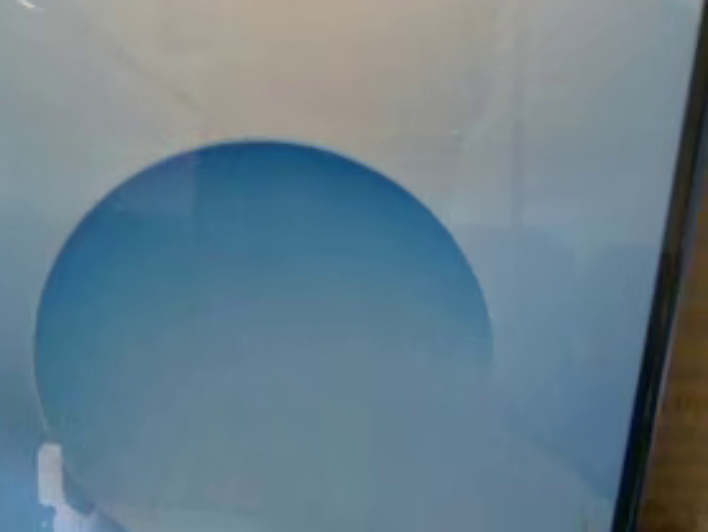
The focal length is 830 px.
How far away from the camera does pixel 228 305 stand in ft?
0.273

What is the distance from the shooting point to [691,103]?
8.3 centimetres

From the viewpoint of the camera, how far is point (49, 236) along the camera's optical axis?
0.080 meters

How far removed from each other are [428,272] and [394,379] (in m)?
0.012

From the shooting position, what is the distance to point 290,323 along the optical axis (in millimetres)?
84

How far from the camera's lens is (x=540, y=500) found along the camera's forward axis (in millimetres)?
92

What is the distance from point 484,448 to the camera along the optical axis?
0.294 ft

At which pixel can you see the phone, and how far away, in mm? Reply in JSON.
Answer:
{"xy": [264, 305], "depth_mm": 83}

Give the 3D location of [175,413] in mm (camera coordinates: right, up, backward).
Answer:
(-19, -16, -86)

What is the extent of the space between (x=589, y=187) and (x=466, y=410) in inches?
1.00

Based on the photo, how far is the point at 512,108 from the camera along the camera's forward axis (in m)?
0.081

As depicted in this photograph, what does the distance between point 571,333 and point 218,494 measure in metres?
0.041

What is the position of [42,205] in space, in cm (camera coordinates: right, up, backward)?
(-3.1, 0.6, -7.9)

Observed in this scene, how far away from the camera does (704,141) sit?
0.085 metres
